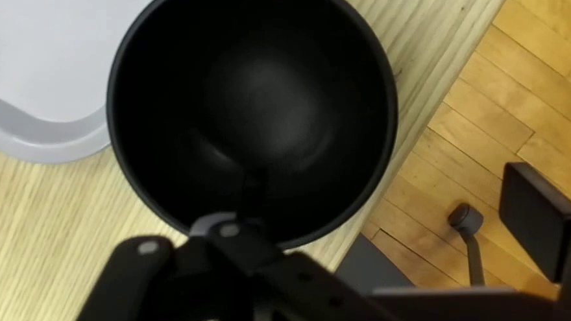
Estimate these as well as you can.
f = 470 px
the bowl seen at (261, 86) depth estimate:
246 millimeters.
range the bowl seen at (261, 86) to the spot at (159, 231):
105 millimeters.
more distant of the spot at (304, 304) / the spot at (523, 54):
The spot at (523, 54).
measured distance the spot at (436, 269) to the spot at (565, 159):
357 millimeters.
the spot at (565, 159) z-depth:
975 millimeters.
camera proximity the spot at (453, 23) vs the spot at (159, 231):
The spot at (453, 23).
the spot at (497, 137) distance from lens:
974 millimeters.
